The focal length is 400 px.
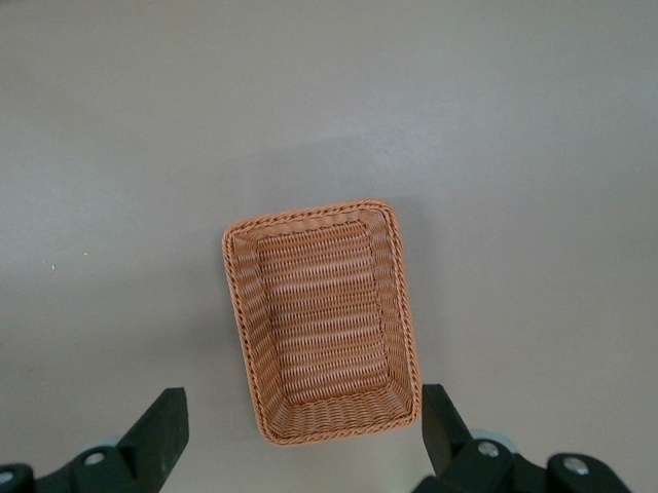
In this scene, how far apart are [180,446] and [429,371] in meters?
0.540

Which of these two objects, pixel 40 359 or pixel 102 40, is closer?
pixel 102 40

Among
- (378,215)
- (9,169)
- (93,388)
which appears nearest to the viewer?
(378,215)

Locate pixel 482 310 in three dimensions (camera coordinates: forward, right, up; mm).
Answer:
(612, 233, -97)

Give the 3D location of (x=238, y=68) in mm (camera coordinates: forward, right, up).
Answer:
(567, -134, 258)

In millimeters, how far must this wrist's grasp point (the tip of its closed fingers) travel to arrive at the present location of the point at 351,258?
441

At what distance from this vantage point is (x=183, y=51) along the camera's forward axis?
0.565m

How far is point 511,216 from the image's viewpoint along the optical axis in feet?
1.944

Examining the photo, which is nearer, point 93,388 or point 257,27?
point 257,27

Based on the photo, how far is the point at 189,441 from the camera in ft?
2.085

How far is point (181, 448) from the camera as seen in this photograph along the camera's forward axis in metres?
0.142

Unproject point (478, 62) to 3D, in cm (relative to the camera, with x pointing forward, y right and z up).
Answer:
(56.3, 21.0, 26.6)

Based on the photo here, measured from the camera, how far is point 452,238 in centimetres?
59.8

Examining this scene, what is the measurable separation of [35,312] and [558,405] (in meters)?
0.838

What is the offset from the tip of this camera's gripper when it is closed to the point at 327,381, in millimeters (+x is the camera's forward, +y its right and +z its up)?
(463, 4, -151)

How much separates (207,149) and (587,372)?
68.1cm

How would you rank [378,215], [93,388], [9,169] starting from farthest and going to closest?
[93,388]
[9,169]
[378,215]

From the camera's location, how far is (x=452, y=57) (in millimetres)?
563

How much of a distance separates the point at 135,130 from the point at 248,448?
1.714 ft

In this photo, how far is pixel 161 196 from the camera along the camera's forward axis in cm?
59.0

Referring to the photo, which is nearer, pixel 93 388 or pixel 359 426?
pixel 359 426

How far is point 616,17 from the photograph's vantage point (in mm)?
554

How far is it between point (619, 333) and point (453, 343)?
0.851 feet

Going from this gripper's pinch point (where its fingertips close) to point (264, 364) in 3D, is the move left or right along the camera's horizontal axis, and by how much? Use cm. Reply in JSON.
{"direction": "left", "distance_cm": 8.8}

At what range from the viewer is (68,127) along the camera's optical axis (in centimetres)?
57.9

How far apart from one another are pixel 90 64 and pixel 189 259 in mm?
314

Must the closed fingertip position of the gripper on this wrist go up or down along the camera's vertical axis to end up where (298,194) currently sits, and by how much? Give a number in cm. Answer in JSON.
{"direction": "up", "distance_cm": 13.9}
